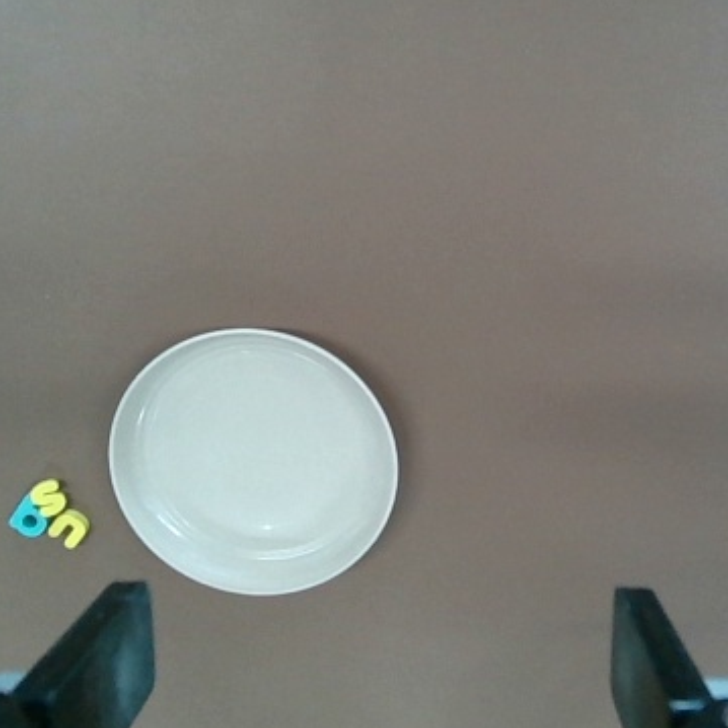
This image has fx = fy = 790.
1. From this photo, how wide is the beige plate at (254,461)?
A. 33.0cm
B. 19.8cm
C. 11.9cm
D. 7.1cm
B. 19.8cm
